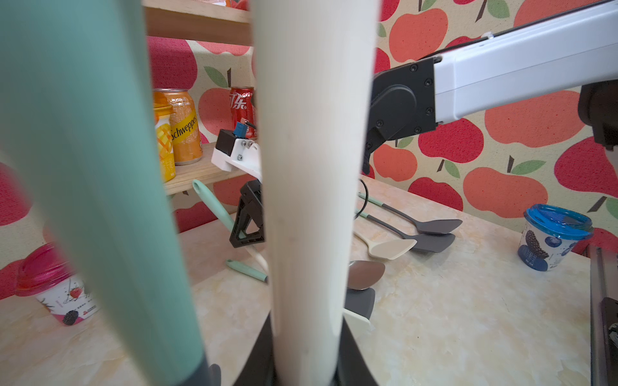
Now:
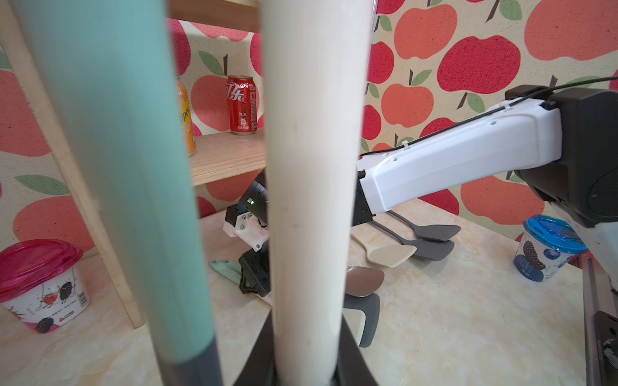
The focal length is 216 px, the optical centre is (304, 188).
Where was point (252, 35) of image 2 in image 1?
[252, 49]
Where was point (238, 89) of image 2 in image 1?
[240, 98]
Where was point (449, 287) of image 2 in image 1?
[451, 278]
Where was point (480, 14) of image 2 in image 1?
[469, 15]
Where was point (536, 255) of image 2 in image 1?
[538, 244]
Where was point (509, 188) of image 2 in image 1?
[511, 181]
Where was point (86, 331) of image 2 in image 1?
[107, 323]
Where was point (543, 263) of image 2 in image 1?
[545, 252]
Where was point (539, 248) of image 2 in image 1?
[540, 237]
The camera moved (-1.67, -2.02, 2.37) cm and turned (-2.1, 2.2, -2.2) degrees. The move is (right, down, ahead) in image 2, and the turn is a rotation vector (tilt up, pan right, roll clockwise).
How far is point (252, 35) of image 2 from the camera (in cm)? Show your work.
Match in image 1: (252, 49)
Lens distortion: small, but non-square pixels can throw off triangulation
Estimated depth ~ 56.1 cm
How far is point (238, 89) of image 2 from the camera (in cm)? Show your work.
Match in image 1: (240, 98)
Lens distortion: small
Without the rotation = (240, 98) rotated by (2.1, -2.2, 2.2) degrees = (234, 85)
Disparity in x = 234 - 238 = -4 px, too small to triangulate
Estimated depth ~ 45.6 cm
